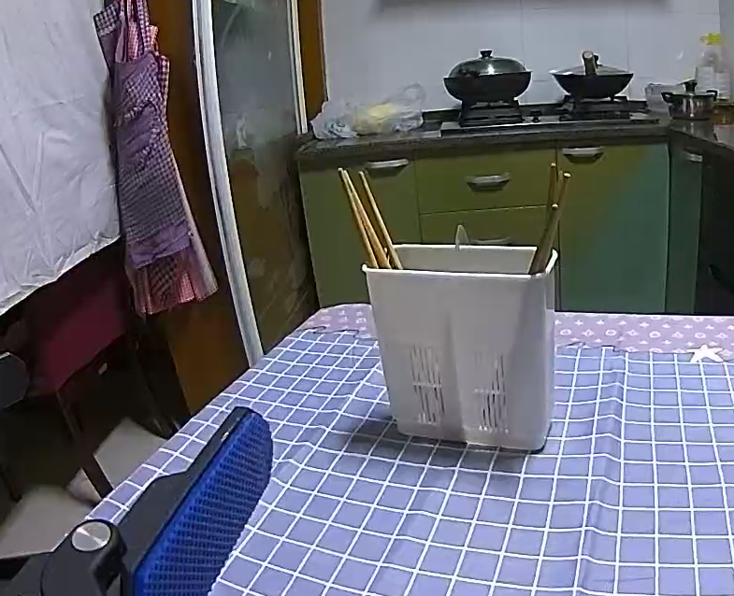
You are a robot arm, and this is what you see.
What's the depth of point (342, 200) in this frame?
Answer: About 197.6 centimetres from the camera.
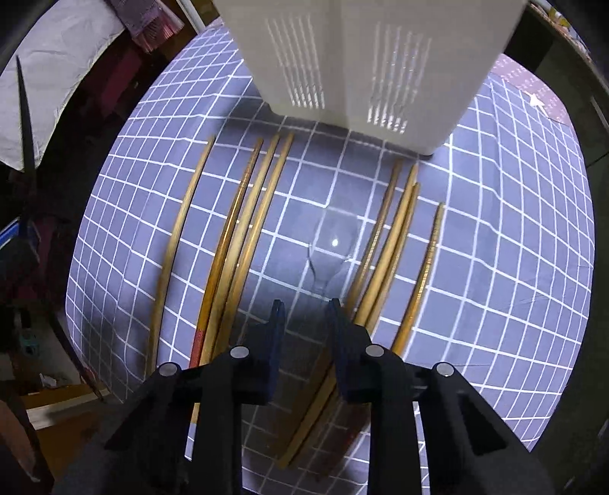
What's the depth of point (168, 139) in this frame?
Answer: About 19.4 centimetres from the camera.
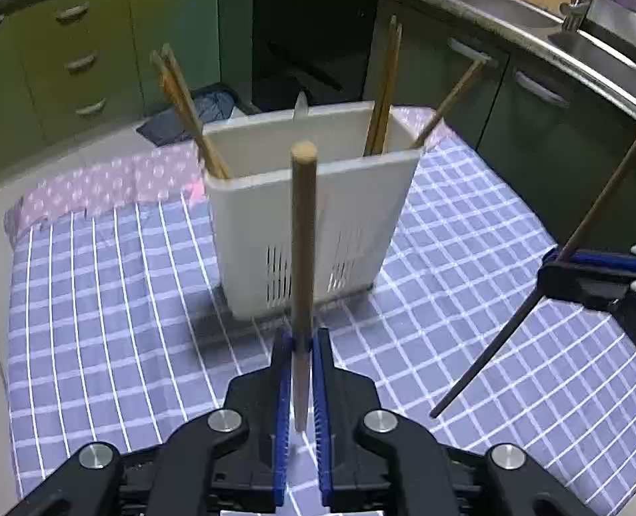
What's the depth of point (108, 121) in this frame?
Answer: About 158.8 centimetres from the camera.
